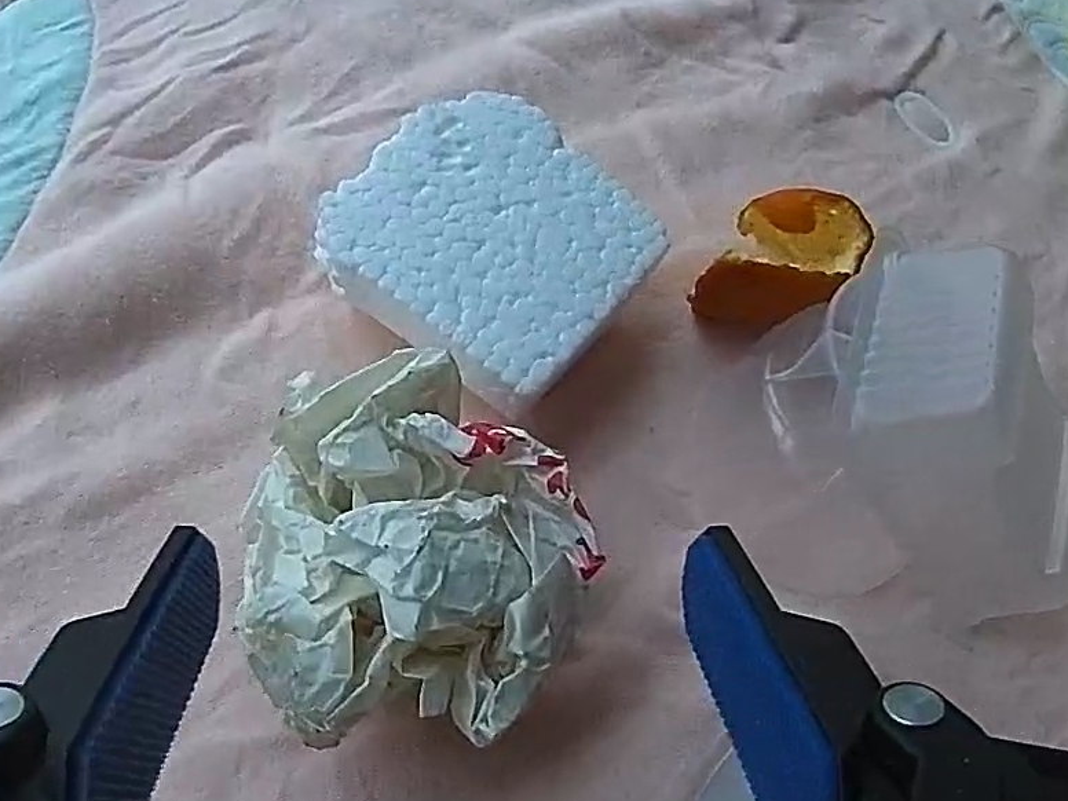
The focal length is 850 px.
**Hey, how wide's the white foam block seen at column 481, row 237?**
2.4 inches

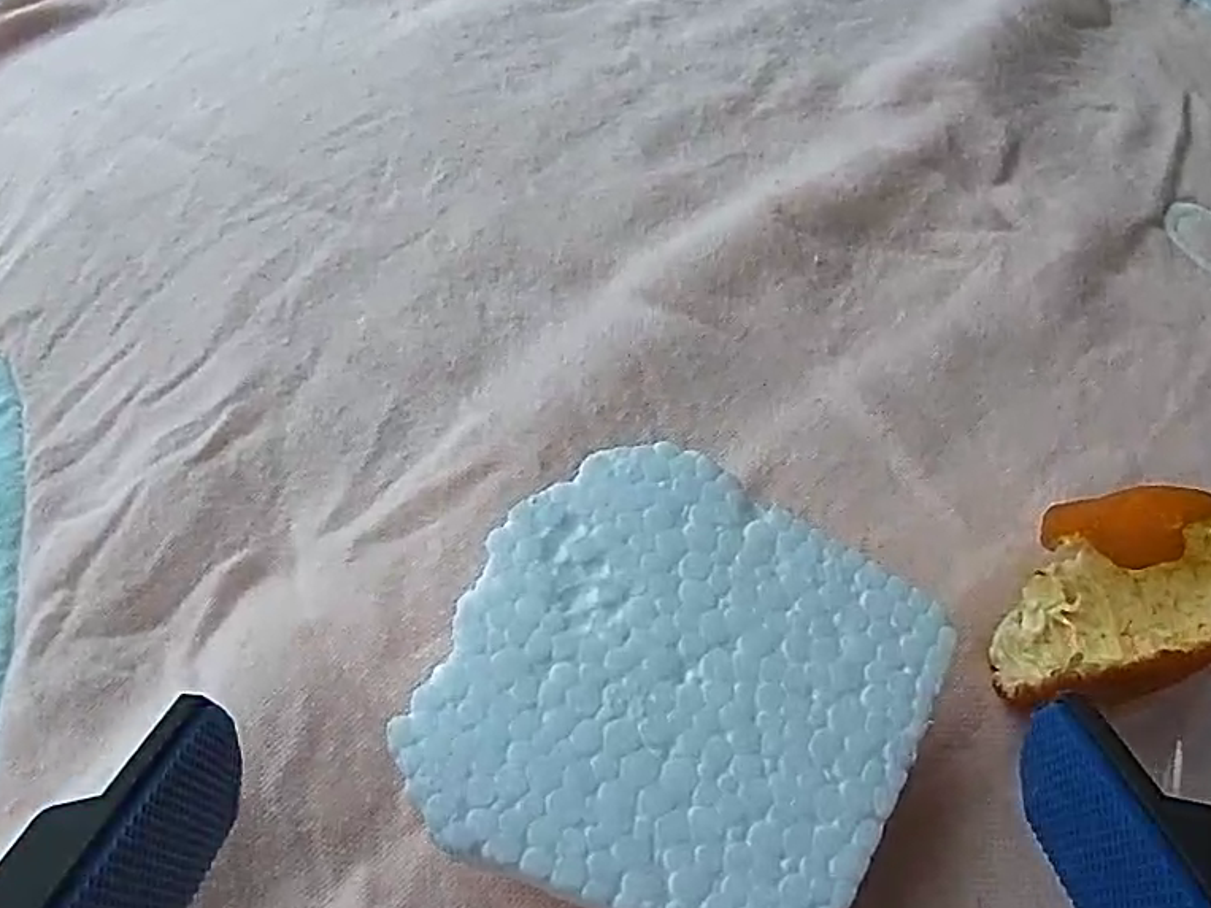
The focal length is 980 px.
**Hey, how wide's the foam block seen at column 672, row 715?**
2.4 inches

